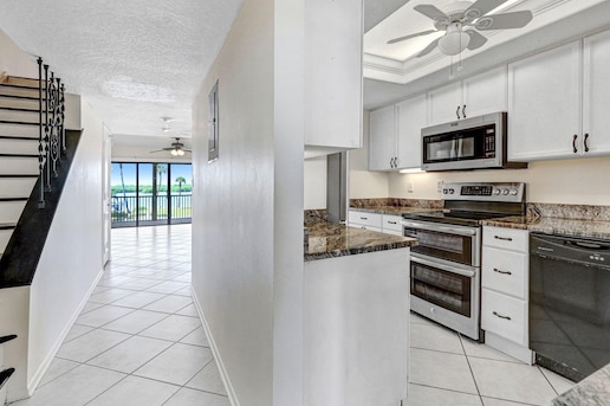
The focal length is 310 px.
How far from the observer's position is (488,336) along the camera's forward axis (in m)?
2.54

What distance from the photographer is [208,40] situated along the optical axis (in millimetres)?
2013

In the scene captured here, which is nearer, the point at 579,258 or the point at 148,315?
the point at 579,258

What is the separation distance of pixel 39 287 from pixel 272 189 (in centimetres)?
188

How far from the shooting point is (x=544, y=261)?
7.07ft

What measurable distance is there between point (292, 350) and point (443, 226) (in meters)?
1.97

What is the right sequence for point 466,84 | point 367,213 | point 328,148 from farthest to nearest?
1. point 367,213
2. point 466,84
3. point 328,148

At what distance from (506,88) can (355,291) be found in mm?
2428

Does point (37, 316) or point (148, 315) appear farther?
point (148, 315)

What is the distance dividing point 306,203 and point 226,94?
944 mm

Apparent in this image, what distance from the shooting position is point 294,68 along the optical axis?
1208mm

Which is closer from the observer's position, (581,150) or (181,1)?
(181,1)

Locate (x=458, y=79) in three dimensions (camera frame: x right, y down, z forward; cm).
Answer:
(155, -125, 308)

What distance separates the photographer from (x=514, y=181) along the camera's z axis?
116 inches

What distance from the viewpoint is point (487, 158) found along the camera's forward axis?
283 centimetres

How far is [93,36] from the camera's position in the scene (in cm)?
195

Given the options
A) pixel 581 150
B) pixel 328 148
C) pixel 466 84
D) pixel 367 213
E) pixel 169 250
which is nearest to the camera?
pixel 328 148

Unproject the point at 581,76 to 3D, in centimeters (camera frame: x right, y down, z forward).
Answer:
(201, -93, 224)

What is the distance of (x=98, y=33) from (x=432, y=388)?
310cm

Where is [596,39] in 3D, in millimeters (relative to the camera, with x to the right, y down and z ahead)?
(2039, -1150, 2139)

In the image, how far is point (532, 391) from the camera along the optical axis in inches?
79.0

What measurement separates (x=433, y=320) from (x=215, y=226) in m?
2.12

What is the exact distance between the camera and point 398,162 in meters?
3.86
